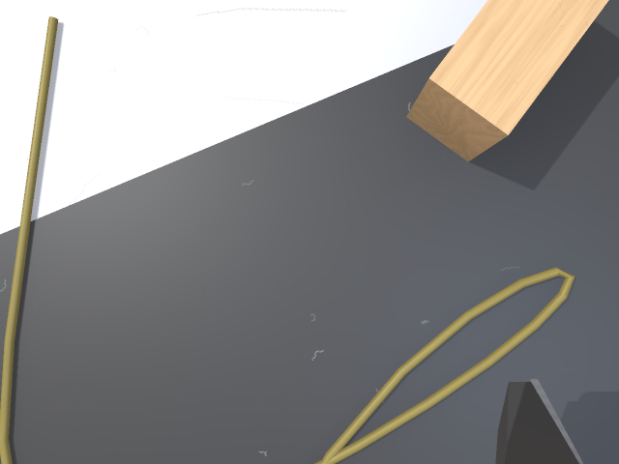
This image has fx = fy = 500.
I'd like the distance from the camera to the block at (499, 70). Measure in cm. Digits only.
15.5
Checking: how far is pixel (143, 403) from my camera right now in cm? Digits only.
19.5
How far does pixel (313, 381) lie from the point of view of this shot in cm? Digits only.
19.4
depth of pixel (85, 4)
Measure in cm. Digits only.
20.5
So is pixel (339, 82) further from the camera than 9.9 centimetres, would you say? Write 1 for yes and 0 for no.
1
